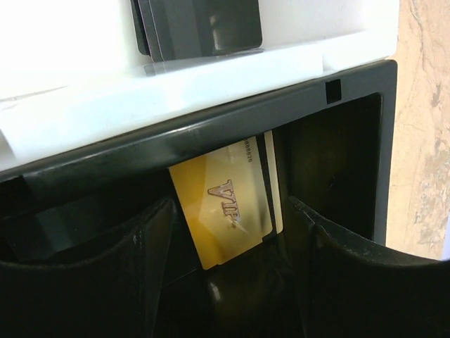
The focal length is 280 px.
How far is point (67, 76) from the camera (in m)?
0.115
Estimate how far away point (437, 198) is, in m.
0.332
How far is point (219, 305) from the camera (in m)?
0.159
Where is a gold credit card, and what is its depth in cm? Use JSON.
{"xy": [221, 186], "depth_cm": 15.9}
